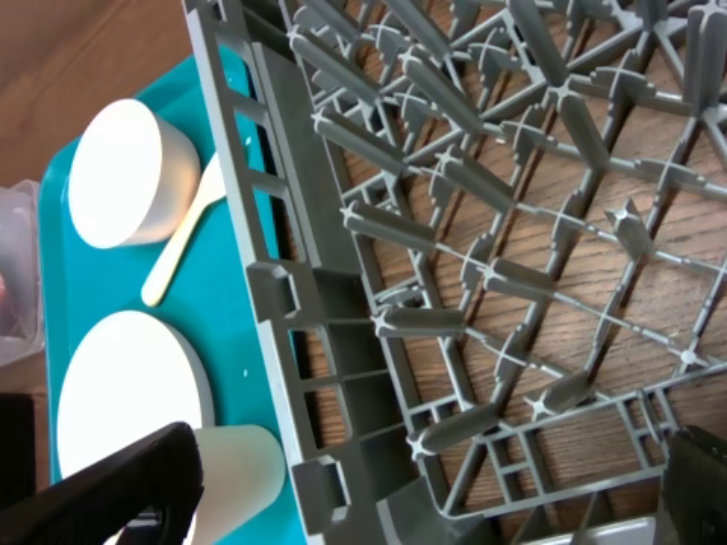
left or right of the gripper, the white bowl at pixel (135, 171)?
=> left
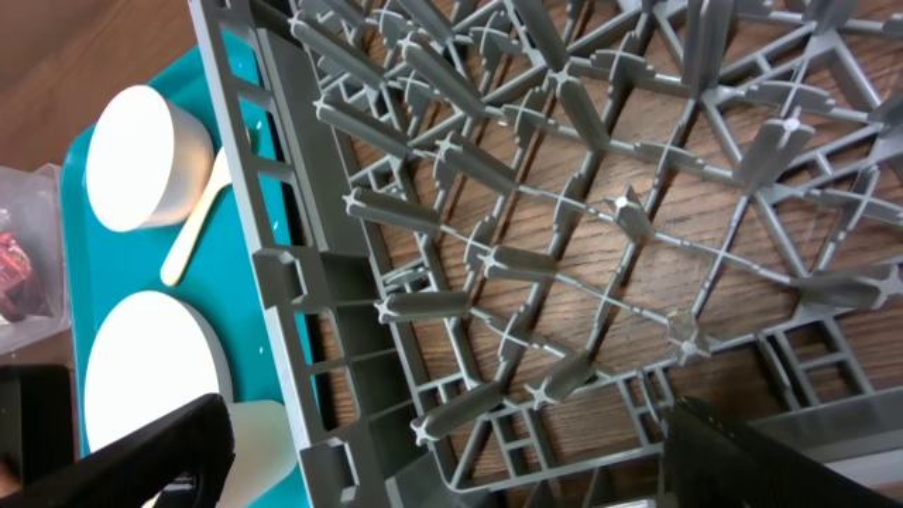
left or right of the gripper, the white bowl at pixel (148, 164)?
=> left
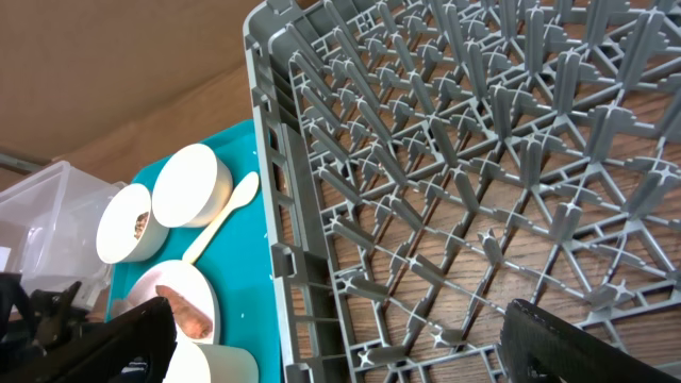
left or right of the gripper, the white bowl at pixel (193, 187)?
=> left
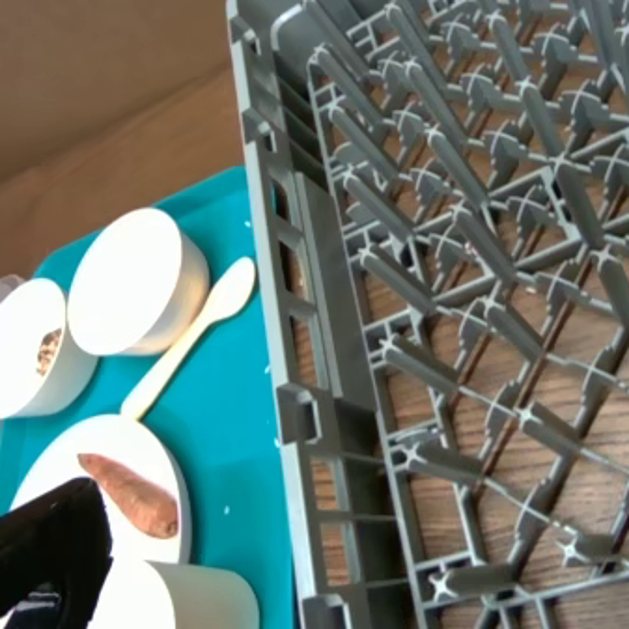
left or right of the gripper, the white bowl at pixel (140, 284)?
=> left
